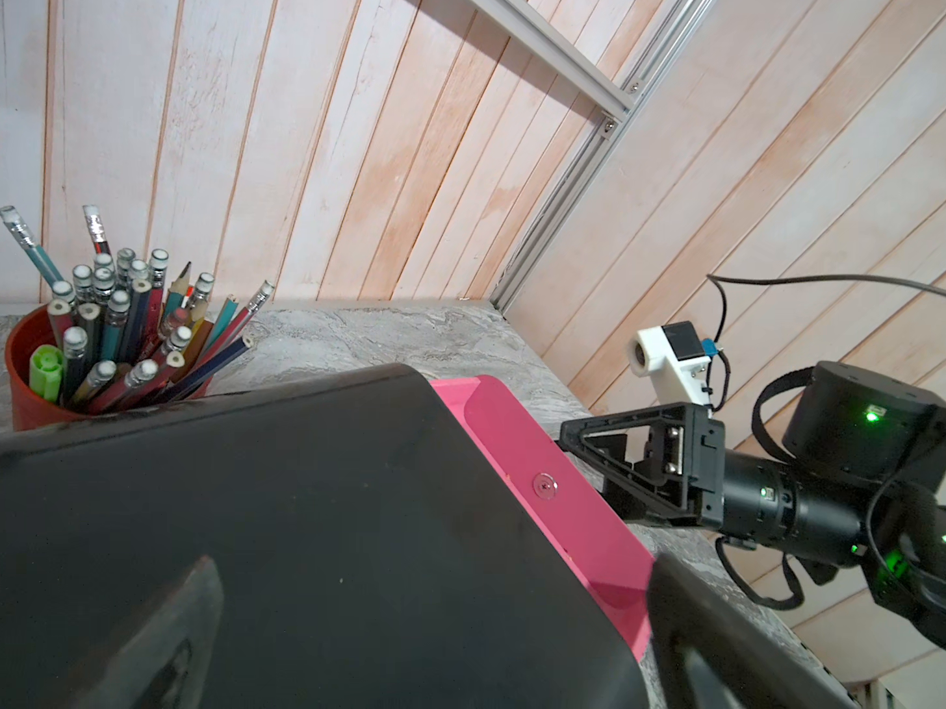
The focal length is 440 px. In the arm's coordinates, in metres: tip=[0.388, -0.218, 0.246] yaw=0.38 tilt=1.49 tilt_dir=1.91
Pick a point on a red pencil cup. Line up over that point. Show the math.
Red pencil cup: at (37, 412)
Spot straight below the gripper: (350, 677)
Offset right in the picture ≈ -0.146 m
Offset up in the picture ≈ 0.099 m
Picture right, in the arm's axes = (cos(yaw), sin(yaw)) = (cos(0.38), sin(0.38)) = (0.929, 0.371)
Picture up, in the arm's axes = (-sin(yaw), cos(yaw)) = (-0.371, 0.929)
Move = offset right · picture right + offset up · picture up = -0.146 · (0.929, 0.371) + 0.099 · (-0.371, 0.929) = (-0.172, 0.038) m
New position = tip + move = (0.388, -0.218) + (-0.172, 0.038) = (0.216, -0.180) m
Length of the move = √((-0.172)² + 0.038²) = 0.176 m
Lined up already (within 0.02 m)? 0.176 ≥ 0.02, so no
